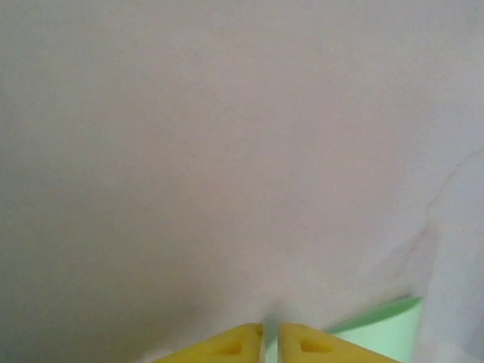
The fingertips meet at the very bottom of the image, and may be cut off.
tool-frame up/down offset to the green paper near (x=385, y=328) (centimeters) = 3.4 down
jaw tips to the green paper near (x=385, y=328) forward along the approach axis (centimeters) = 4.0
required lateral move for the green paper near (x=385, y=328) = right
